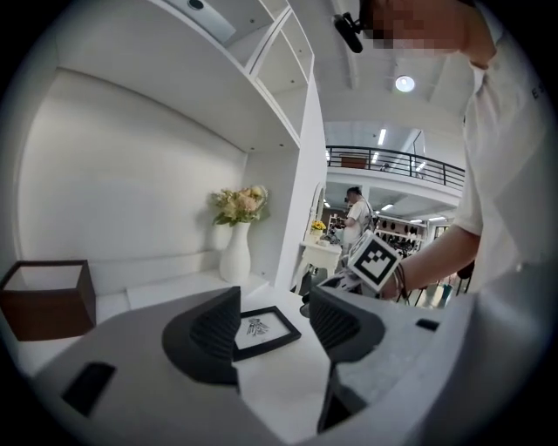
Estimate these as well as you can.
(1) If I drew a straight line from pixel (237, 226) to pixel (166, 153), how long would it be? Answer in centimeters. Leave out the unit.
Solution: 29.9
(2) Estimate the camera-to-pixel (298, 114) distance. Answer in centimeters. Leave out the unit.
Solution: 41.5
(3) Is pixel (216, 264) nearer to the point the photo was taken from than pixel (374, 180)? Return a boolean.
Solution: true
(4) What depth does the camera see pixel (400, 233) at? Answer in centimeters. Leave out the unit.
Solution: 332.1
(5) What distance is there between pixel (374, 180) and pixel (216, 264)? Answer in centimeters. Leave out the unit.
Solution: 445.7
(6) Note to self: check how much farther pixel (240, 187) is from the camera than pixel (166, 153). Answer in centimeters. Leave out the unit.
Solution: 27.1
